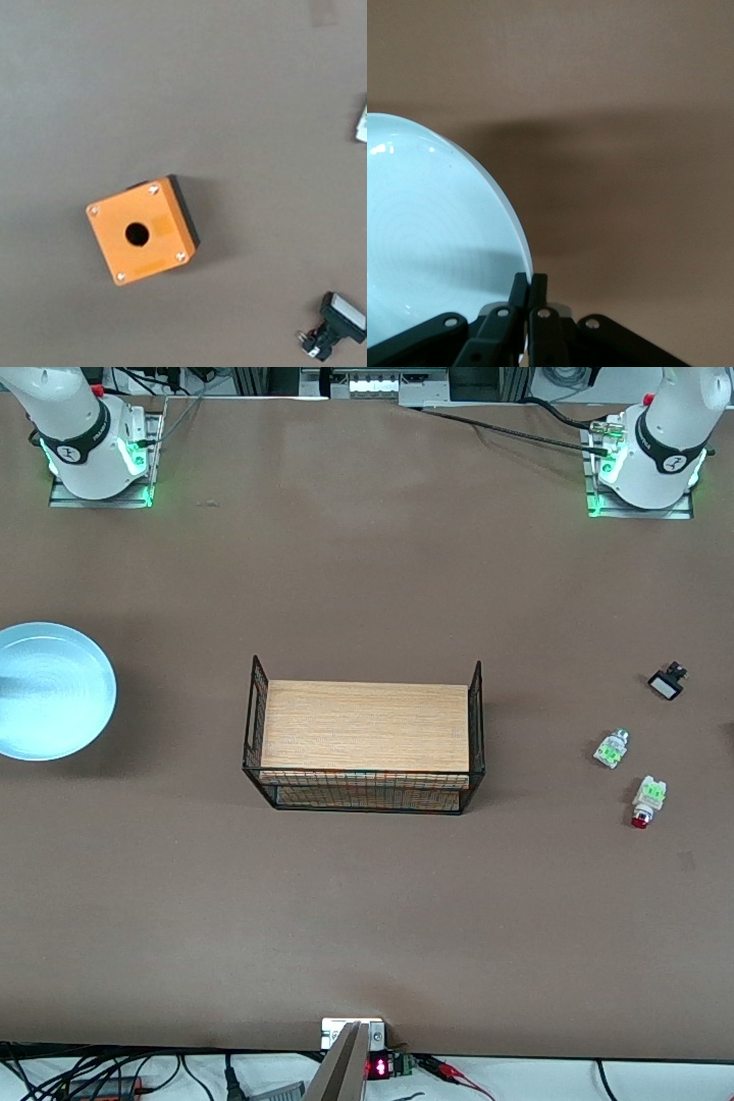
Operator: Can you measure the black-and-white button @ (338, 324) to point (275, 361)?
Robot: 8.6 cm
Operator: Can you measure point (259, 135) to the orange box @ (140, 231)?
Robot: 14.3 cm
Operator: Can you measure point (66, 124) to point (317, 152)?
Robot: 24.4 cm
